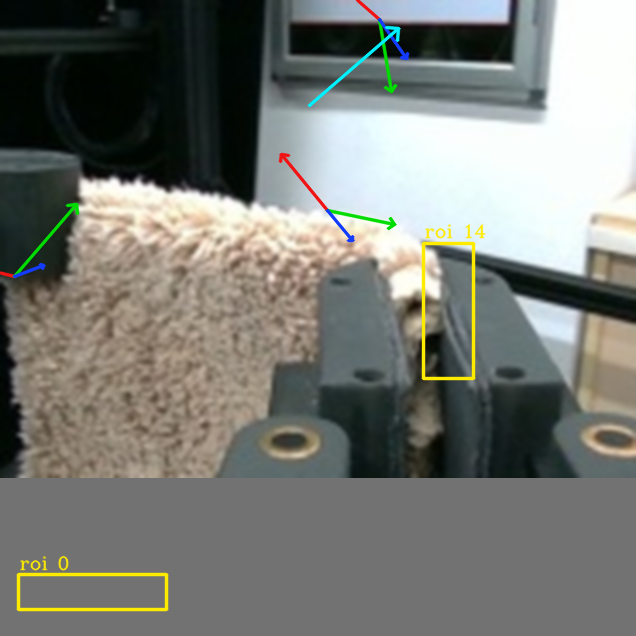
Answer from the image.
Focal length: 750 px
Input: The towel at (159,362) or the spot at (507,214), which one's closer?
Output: the towel at (159,362)
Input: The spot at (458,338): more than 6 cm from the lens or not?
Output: yes
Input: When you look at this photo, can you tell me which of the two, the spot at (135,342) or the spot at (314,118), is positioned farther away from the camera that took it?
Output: the spot at (314,118)
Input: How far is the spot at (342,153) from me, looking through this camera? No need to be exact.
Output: roughly 159 cm
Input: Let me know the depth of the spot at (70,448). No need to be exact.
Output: roughly 18 cm
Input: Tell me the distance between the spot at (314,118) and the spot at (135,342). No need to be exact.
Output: roughly 149 cm
